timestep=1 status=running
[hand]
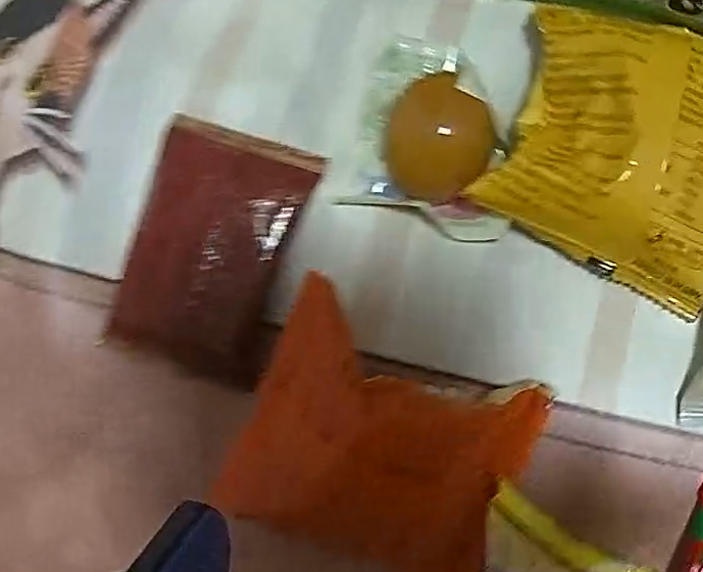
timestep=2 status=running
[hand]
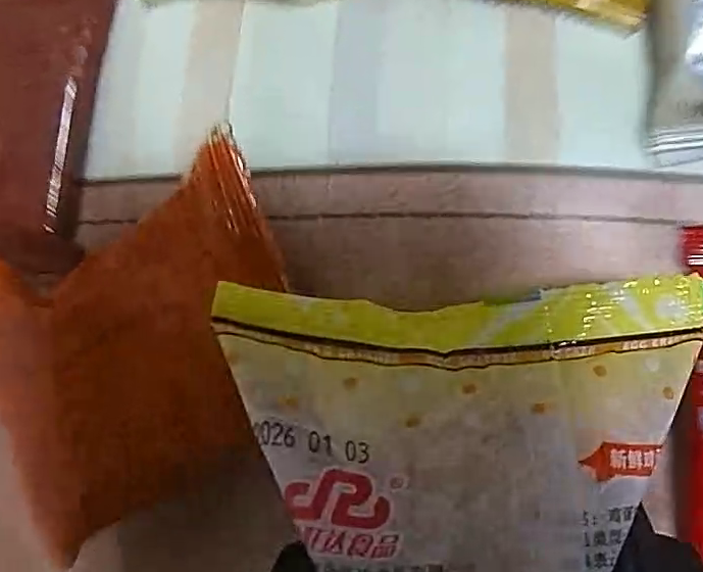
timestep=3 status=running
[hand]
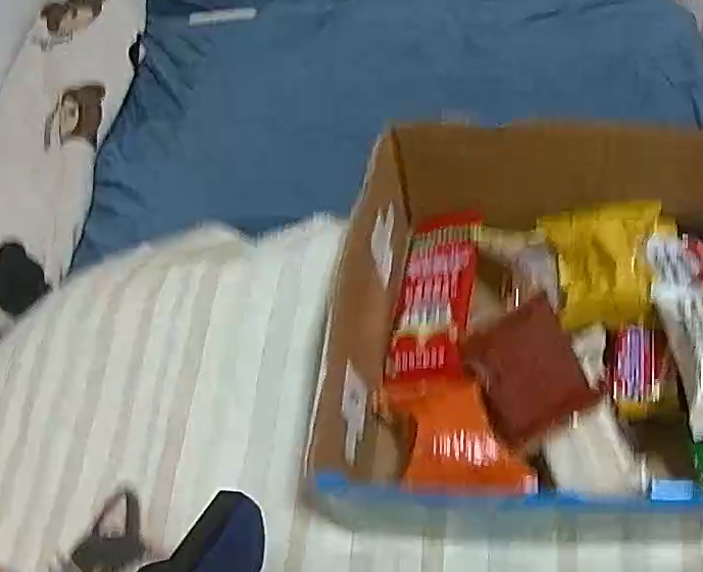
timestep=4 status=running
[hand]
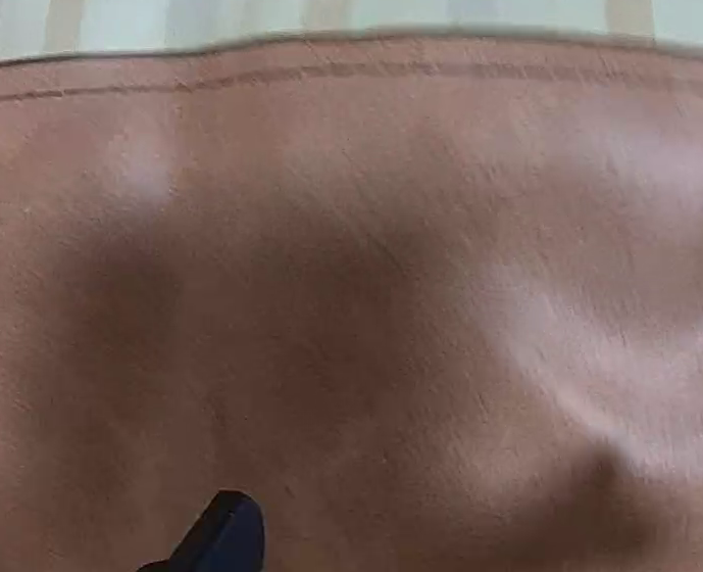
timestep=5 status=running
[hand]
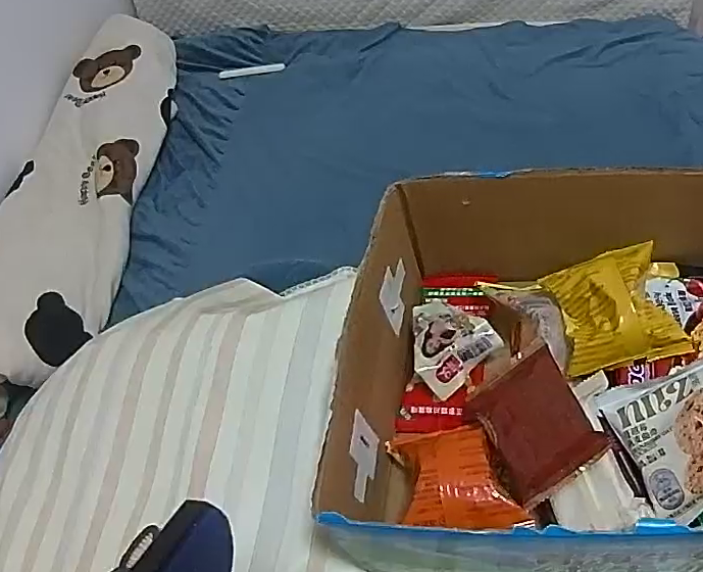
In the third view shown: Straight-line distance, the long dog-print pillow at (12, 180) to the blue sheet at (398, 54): 911 mm.
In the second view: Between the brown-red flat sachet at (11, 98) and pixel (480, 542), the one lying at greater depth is the brown-red flat sachet at (11, 98).
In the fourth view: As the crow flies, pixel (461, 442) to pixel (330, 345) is 39 mm.
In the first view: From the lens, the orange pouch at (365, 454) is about 183 mm away.
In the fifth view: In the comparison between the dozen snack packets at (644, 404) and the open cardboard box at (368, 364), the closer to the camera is the dozen snack packets.
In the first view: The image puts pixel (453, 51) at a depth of 208 mm.
